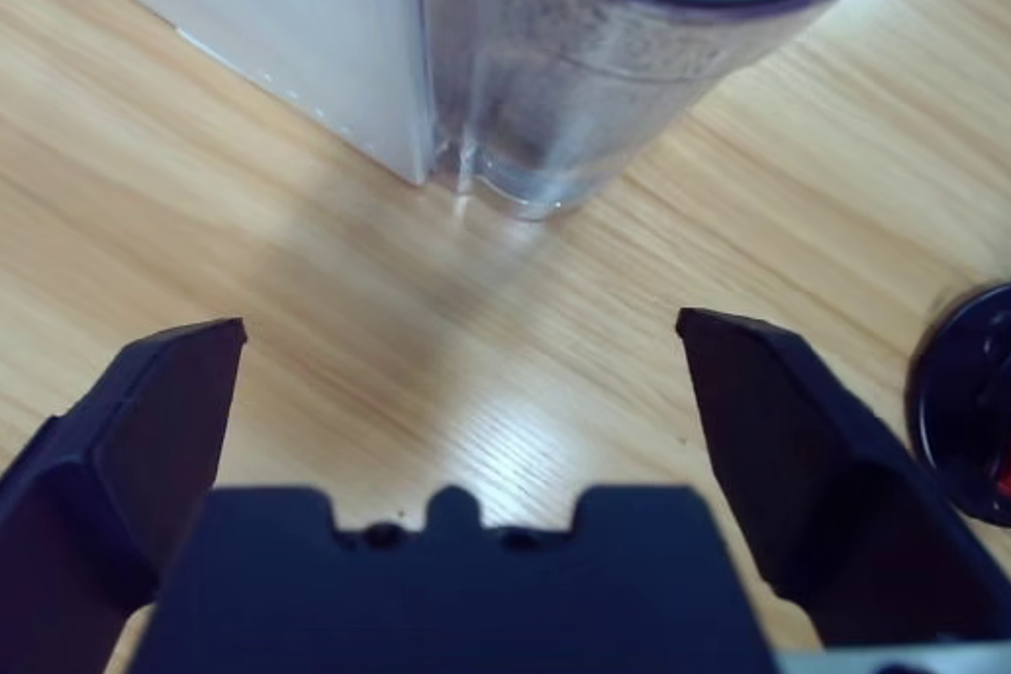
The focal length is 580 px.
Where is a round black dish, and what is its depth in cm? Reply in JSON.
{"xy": [994, 406], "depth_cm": 25.1}
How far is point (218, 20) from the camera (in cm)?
20.4
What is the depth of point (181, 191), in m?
0.254
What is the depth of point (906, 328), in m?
0.261
